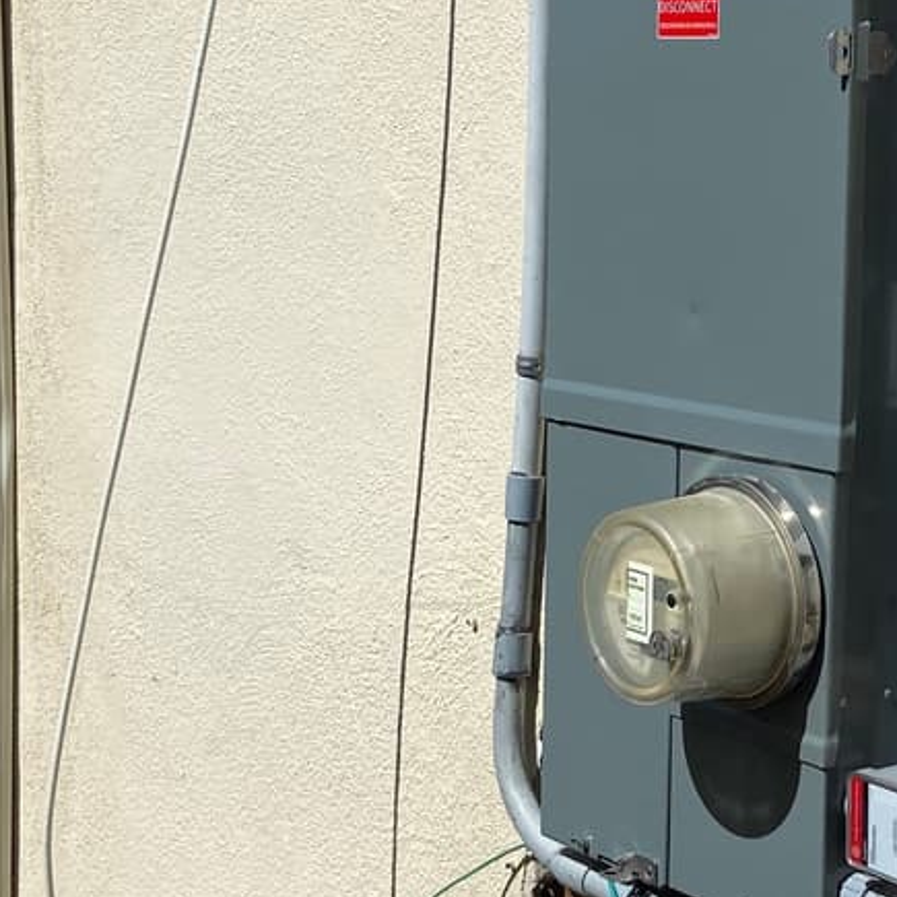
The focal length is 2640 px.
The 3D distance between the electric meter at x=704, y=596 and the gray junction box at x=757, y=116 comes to 0.35m.
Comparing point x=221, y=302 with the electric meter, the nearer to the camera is the electric meter.
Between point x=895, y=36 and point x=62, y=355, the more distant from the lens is point x=62, y=355.
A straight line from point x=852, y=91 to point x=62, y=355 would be 1.66m long.
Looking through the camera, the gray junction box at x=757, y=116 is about 1.89m away.
